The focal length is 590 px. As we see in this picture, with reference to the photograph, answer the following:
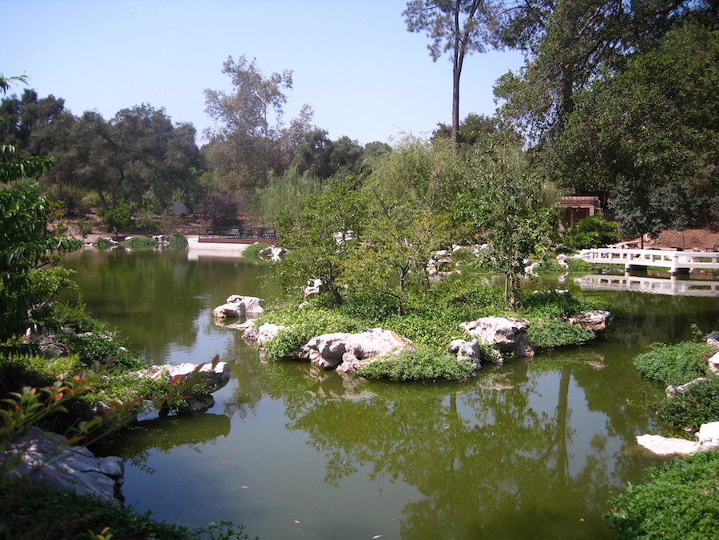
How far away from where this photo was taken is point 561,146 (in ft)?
35.7

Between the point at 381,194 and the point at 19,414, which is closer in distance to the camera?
the point at 19,414

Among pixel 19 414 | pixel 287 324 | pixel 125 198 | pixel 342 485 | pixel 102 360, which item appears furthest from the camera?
pixel 125 198

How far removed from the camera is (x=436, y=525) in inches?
182

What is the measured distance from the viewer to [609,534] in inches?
174

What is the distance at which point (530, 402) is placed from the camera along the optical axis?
24.8ft

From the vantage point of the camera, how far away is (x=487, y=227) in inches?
441

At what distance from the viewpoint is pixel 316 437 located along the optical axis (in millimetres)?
6434

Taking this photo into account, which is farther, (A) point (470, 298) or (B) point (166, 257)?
(B) point (166, 257)

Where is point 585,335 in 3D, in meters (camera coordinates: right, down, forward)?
(3.88, 1.12, 10.16)

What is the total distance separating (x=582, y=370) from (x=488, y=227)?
341 cm

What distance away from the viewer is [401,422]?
6770mm

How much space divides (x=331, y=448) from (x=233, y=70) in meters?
44.2

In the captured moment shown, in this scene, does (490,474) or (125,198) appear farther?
(125,198)

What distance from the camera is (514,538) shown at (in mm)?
4395

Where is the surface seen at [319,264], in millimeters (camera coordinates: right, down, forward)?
(-744, -103, 10930)

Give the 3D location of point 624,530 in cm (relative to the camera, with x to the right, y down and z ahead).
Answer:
(191, 187, 428)

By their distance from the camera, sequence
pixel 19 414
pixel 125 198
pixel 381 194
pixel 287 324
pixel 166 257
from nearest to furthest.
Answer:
pixel 19 414 < pixel 287 324 < pixel 381 194 < pixel 166 257 < pixel 125 198

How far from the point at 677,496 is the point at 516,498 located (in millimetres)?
1279

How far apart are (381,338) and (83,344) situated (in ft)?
13.2

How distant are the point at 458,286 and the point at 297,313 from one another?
3165mm

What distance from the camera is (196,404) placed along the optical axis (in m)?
6.96

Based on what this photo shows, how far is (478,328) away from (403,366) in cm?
186
